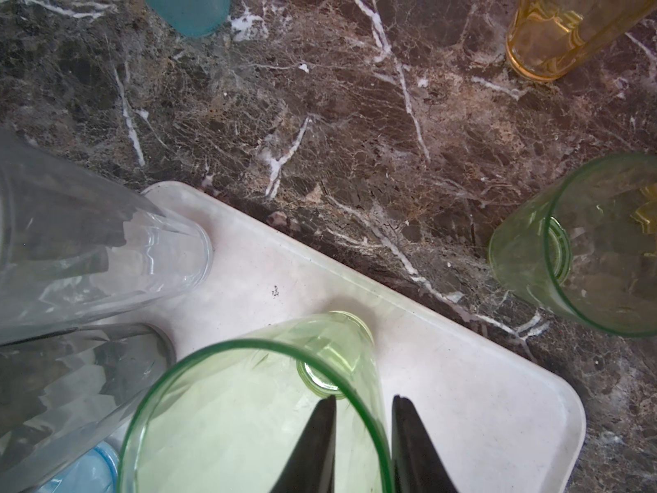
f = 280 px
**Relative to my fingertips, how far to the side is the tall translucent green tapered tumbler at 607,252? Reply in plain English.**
Maybe 16.4 centimeters right.

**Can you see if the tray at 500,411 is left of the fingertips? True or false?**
false

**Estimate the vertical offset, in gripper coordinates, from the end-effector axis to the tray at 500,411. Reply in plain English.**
The gripper should go 11.0 centimeters down.

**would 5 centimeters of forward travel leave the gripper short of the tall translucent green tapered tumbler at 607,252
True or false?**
true

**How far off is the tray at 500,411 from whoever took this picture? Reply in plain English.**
21.4 centimeters.

